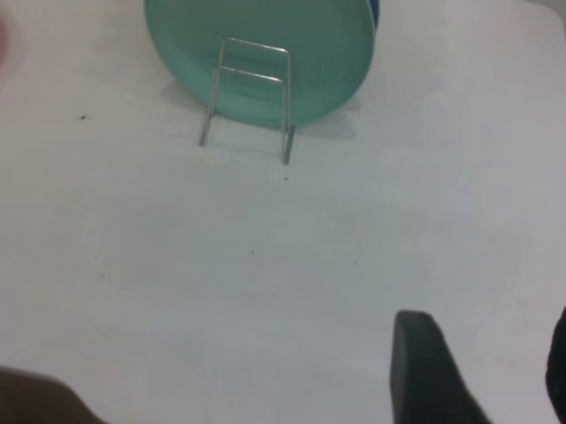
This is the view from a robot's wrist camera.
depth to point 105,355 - 16.4 inches
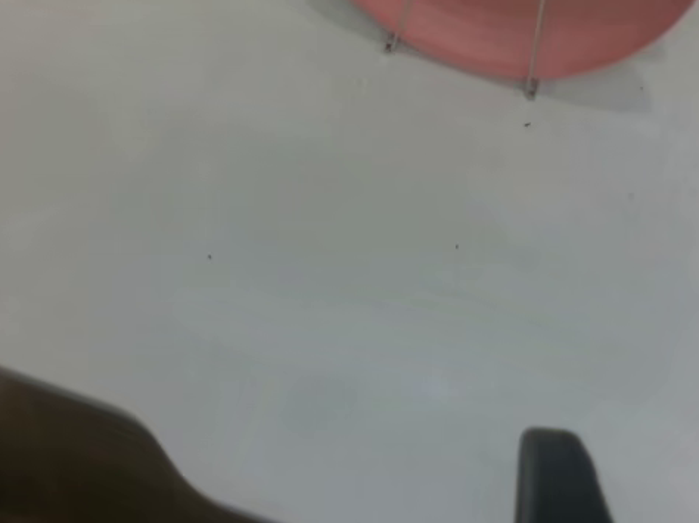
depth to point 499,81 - 20.0 inches
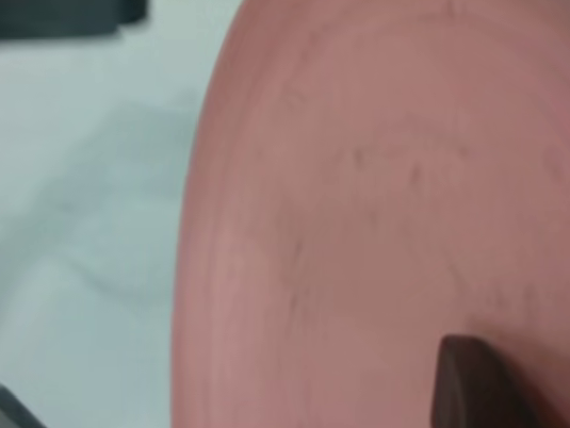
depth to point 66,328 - 17.9 inches
